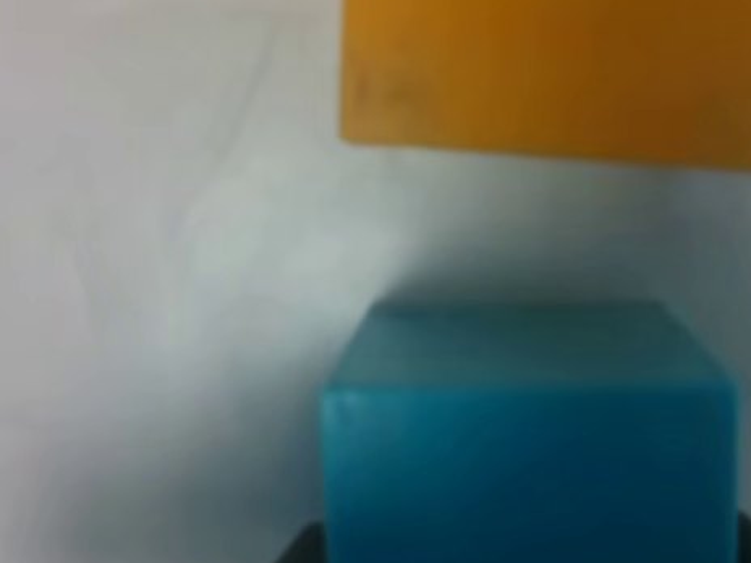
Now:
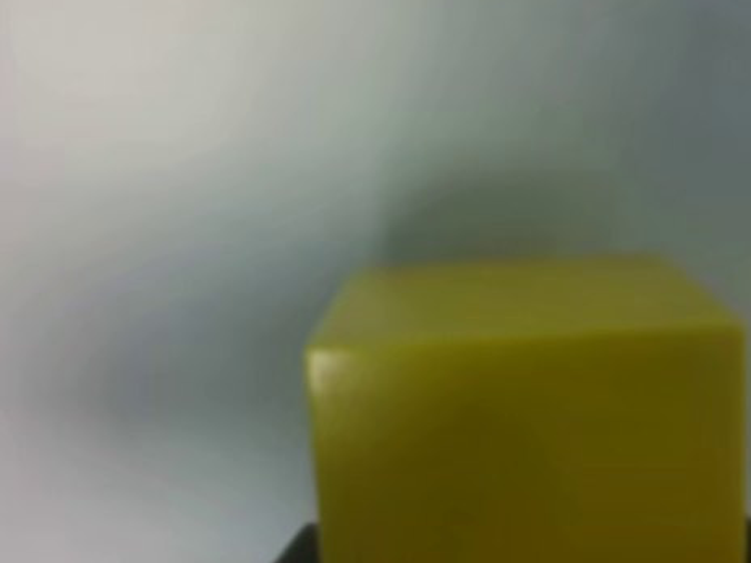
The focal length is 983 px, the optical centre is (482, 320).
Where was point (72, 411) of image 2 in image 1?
out of view
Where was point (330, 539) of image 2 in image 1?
moved
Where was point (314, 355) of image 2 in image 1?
moved
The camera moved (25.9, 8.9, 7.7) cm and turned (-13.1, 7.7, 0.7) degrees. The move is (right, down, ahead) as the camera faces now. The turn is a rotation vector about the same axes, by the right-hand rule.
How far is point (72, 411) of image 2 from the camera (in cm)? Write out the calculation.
Match in image 1: out of view, so can't triangulate
Depth ≈ 12.4 cm
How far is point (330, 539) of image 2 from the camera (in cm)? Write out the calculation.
Match in image 1: it moved, so can't triangulate
Depth ≈ 9.8 cm
